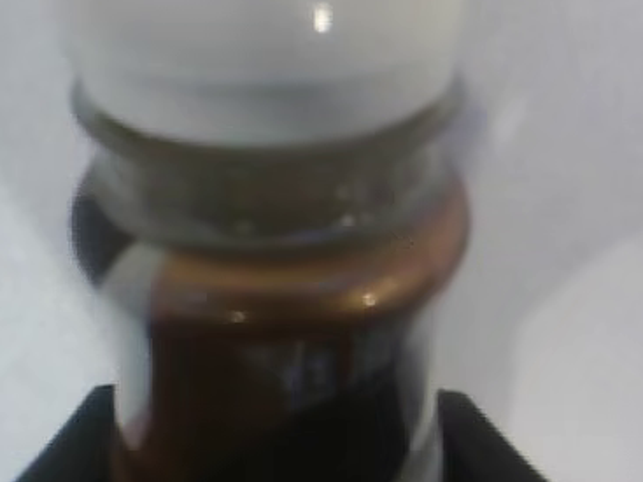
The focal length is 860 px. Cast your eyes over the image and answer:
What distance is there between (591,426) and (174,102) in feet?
0.28

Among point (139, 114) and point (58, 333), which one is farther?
point (58, 333)

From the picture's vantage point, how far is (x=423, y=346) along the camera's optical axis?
12.4cm

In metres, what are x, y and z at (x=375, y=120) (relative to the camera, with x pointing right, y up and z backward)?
(0.007, 0.015, -0.106)

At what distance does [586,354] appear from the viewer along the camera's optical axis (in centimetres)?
13.3

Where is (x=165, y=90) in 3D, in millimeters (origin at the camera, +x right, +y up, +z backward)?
(-18, 18, -100)

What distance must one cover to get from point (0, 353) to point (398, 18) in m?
0.07

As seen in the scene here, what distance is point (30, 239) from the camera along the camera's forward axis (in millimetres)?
114

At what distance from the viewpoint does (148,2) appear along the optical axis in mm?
96

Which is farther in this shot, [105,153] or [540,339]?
[540,339]

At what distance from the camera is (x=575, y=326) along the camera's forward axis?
0.13 meters

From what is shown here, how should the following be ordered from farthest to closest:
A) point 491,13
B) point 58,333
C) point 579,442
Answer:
point 579,442 > point 58,333 > point 491,13

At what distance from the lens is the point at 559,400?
138 mm

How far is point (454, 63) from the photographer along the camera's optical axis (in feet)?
0.34

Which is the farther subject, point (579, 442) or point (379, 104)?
point (579, 442)

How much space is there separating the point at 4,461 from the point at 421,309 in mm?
73

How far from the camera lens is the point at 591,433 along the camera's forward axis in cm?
14.3

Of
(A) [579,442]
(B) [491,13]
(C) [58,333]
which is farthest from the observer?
(A) [579,442]

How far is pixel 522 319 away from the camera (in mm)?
128

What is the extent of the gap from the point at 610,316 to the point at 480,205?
2.9cm

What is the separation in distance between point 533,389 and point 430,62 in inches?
2.31

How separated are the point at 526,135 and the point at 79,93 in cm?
5.6

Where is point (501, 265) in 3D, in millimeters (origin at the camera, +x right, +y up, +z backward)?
(25, -3, -122)
